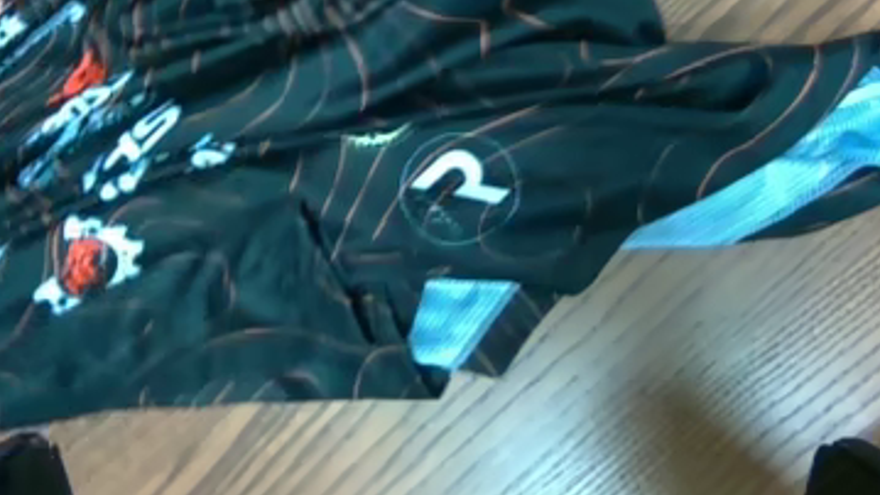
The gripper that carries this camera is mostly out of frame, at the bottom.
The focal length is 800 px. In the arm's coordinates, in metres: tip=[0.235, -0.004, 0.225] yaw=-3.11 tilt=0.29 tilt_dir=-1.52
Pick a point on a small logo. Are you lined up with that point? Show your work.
Small logo: pixel (459, 170)
Going straight down, the gripper lands at: (440, 203)
Error right in the picture ≈ 0.007 m
Error up in the picture ≈ 0.012 m
Picture right, in the arm's axes = (cos(yaw), sin(yaw)) = (cos(-3.11), sin(-3.11)) = (-1.000, -0.032)
Picture up, in the arm's axes = (-sin(yaw), cos(yaw)) = (0.032, -1.000)
Move = error right × picture right + error up × picture up = 0.007 × (-1.000, -0.032) + 0.012 × (0.032, -1.000) = (-0.007, -0.012) m
Target = tip + move = (0.235, -0.004) + (-0.007, -0.012) = (0.228, -0.016) m
Length of the move = √((-0.007)² + (-0.012)²) = 0.014 m
Lined up (within 0.02 m)? 0.014 < 0.02, so yes
